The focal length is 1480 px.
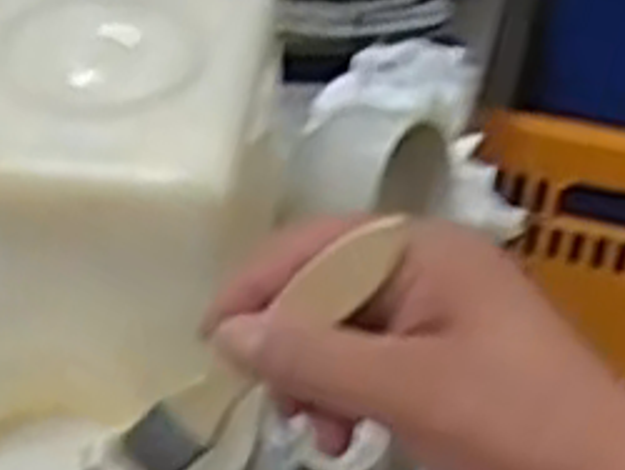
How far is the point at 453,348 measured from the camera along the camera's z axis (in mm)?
411

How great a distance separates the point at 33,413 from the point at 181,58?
0.515ft

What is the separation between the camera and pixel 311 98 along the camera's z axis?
0.925 m

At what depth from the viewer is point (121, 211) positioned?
0.539 meters

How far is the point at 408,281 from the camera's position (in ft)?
1.373

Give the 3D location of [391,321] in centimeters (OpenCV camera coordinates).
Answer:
(2.2, 2.5, 42.3)

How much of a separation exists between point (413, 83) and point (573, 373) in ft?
1.527

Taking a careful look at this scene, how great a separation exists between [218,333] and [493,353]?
3.30 inches

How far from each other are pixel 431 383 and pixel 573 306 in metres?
0.820

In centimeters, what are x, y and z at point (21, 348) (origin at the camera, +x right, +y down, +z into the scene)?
(-11.2, 4.3, 56.0)

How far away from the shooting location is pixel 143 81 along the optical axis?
23.15 inches

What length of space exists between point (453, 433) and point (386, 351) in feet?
0.097

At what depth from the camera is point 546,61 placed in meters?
1.173

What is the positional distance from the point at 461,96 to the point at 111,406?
38.2 centimetres

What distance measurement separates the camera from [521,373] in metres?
0.408

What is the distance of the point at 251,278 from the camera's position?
0.435 meters

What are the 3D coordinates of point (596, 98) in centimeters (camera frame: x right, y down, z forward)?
(22.3, -10.7, 121.5)

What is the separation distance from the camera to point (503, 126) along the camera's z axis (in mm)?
1116
